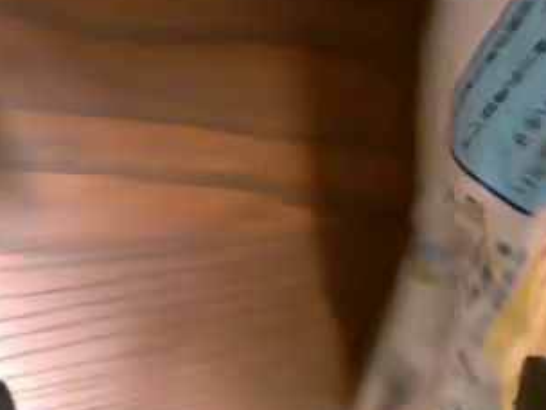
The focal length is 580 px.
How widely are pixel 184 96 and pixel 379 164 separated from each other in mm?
70

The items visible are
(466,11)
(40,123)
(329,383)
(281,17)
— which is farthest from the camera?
(329,383)

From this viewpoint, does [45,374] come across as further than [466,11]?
No

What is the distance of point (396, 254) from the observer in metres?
0.200

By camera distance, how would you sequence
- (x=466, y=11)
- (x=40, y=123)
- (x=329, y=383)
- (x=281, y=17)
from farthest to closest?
1. (x=329, y=383)
2. (x=466, y=11)
3. (x=281, y=17)
4. (x=40, y=123)

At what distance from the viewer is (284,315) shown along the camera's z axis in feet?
0.598

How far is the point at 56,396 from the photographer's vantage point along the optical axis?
0.491 ft

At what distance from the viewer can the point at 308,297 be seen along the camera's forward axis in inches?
7.27

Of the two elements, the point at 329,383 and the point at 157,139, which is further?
the point at 329,383

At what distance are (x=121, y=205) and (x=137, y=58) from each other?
3.6cm

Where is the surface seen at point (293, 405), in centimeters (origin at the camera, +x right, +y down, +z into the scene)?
(0.7, 6.8, 19.8)

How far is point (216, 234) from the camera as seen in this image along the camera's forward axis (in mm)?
160

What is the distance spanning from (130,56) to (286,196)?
6.0 centimetres

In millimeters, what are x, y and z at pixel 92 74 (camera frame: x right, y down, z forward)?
(-41, -29, 129)

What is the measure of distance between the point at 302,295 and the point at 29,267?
0.084m

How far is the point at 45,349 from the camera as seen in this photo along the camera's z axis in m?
0.144

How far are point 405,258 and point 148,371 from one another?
3.72 inches

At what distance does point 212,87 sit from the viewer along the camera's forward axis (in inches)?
5.73

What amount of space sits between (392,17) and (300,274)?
0.080m

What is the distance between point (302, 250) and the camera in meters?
0.178

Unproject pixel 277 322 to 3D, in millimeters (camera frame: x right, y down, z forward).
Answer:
(1, 37, 182)

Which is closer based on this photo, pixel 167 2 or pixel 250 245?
pixel 167 2

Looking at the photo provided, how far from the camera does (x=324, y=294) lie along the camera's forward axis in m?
0.188
